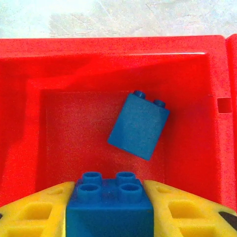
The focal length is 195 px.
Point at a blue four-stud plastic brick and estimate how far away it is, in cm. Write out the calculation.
Location: (110, 214)
Edge pixels: (67, 204), (151, 204)
Size in the image = 151 − 67 = 84 px
Physical size ≈ 3.0 cm
Depth = focal length × physical size / size in the image = 195 × 3.0 / 84 = 7.0 cm
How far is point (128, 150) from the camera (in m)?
0.134
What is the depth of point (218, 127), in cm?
9.0
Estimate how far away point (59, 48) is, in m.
0.091
